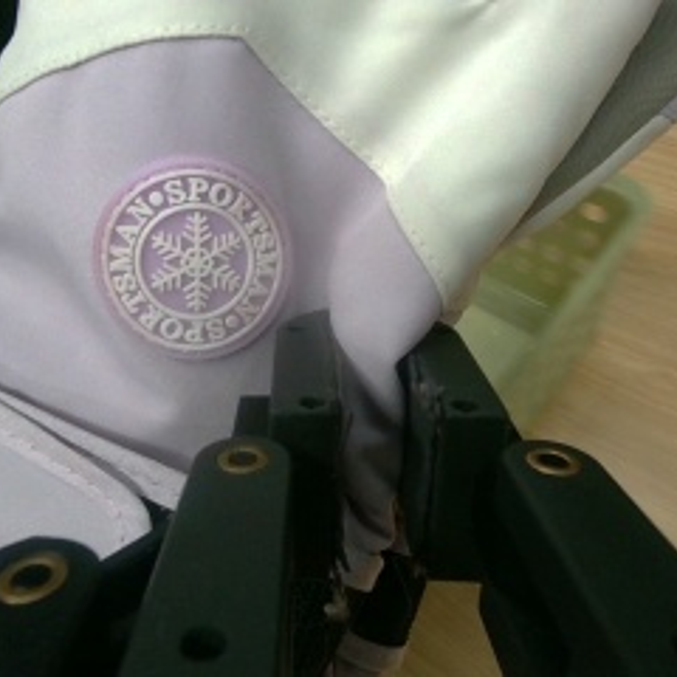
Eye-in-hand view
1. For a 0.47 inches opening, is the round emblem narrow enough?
no
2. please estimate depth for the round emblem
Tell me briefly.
From the lens, the round emblem is about 3.6 inches away.
